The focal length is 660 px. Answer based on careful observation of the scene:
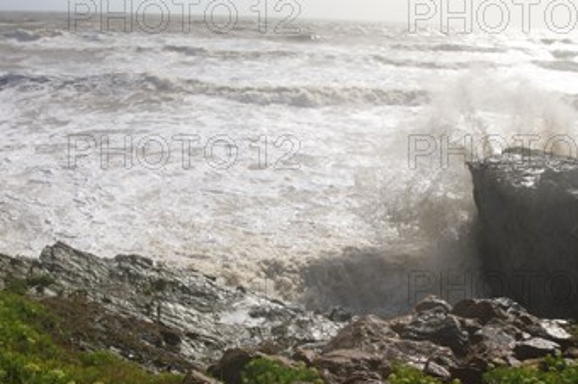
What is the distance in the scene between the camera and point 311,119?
4735cm

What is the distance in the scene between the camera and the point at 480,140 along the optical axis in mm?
39411

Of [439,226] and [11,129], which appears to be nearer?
[439,226]

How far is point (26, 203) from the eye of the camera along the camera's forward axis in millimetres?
26047

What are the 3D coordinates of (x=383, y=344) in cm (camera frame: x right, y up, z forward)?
(198, -323, 1409)

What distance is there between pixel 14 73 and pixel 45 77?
326cm

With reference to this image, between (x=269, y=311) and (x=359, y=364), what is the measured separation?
23.0 feet

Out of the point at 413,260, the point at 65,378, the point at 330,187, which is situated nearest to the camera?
the point at 65,378

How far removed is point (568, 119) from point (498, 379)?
119ft

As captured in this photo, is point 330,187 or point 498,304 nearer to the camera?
point 498,304

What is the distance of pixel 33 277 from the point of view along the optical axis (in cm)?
1677

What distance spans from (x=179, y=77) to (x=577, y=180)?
1619 inches

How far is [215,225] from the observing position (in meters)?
26.0

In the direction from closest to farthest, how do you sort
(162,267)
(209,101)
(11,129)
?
(162,267)
(11,129)
(209,101)

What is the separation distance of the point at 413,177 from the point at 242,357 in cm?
2228

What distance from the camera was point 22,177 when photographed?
28878mm

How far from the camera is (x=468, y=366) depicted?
40.6ft

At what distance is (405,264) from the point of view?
2485 centimetres

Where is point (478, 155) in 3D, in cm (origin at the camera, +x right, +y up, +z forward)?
(1049, 203, 3753)

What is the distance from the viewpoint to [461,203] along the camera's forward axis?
29.8 metres

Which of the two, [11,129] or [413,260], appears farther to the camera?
[11,129]

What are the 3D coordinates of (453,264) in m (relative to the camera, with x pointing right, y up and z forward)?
(6.32, -2.81, 26.02)

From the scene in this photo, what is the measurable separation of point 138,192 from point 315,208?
25.7 feet
